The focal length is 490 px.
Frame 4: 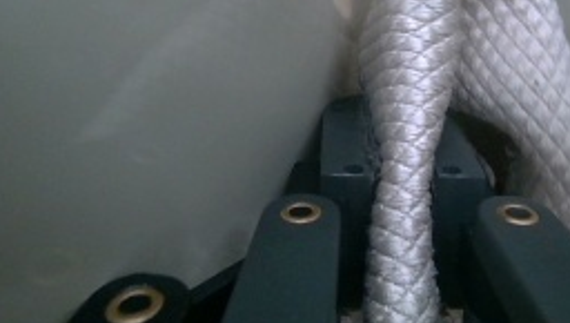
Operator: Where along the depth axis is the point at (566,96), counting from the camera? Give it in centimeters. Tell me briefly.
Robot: About 8.8 centimeters.
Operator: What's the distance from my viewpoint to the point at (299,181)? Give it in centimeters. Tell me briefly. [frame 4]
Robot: It's 9.0 centimeters away.
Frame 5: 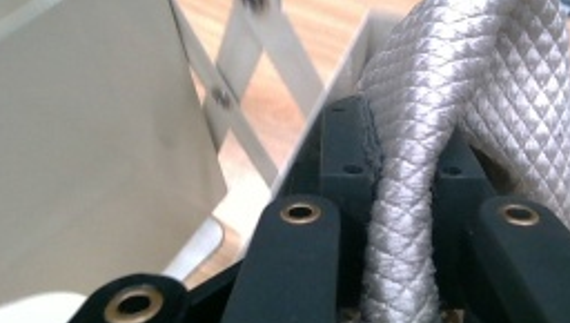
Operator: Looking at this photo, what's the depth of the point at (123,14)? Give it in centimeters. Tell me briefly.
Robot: Looks like 13.6 centimeters.
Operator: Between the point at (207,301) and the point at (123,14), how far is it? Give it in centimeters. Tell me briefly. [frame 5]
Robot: Just about 9.6 centimeters.
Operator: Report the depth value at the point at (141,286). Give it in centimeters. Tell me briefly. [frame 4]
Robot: Maybe 6.6 centimeters.
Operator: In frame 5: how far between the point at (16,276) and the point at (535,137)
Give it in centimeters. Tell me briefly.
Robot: Roughly 14.4 centimeters in a straight line.
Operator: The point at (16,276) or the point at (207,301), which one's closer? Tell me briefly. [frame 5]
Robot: The nearer one is the point at (207,301).
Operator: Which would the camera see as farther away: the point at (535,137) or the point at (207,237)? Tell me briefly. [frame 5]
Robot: The point at (207,237) is farther.
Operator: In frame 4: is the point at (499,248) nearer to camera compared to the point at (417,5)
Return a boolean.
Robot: true
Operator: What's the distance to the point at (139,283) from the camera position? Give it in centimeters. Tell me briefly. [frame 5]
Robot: It's about 6.6 centimeters away.
